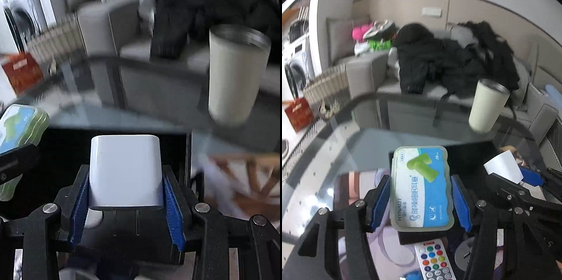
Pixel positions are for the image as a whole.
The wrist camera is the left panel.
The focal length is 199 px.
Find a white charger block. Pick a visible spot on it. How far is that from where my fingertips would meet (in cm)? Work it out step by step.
Where the fingertips would meet: pixel (127, 177), depth ≈ 12.9 cm
White charger block: pixel (126, 173), depth ≈ 10.4 cm
Ahead = object depth - fingertip depth = 10.4 - 12.9 = -2.5 cm
Right of the fingertips ≈ -0.1 cm
Down from the fingertips ≈ -0.9 cm
Distance = √(ahead² + right² + down²) = √((-2.5)² + (-0.1)² + (-0.9)²) = 2.7 cm
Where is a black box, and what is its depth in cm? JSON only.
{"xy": [68, 157], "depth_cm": 23.6}
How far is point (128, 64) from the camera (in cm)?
48.0
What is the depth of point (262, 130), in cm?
25.6
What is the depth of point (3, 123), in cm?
14.5
